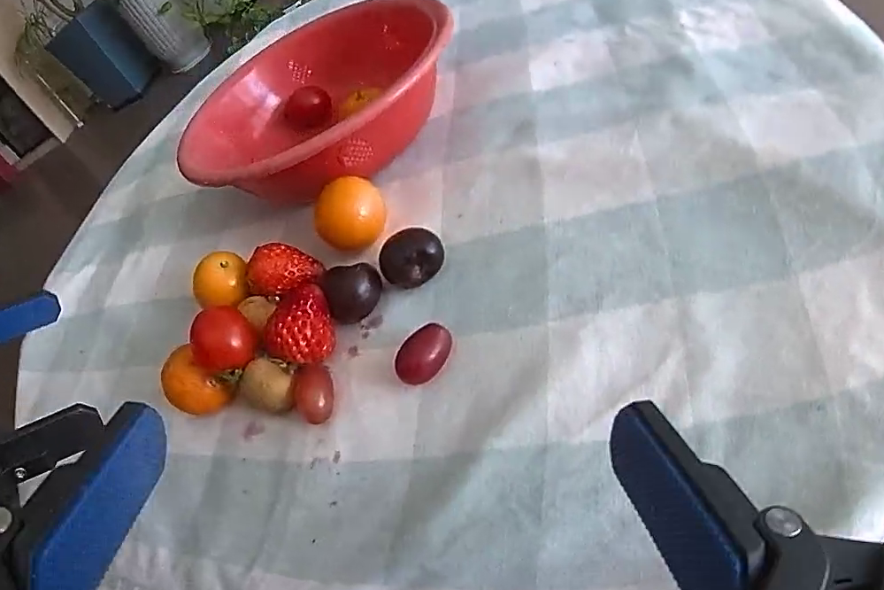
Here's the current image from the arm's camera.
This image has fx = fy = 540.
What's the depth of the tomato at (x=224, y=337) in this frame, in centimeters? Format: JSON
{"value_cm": 24}
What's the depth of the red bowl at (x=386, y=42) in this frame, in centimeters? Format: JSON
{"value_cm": 38}
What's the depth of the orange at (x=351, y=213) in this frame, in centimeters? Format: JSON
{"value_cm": 27}
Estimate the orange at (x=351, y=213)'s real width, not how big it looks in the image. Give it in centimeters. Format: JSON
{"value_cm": 4}
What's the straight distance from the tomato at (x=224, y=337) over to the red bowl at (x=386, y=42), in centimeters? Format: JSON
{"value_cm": 25}
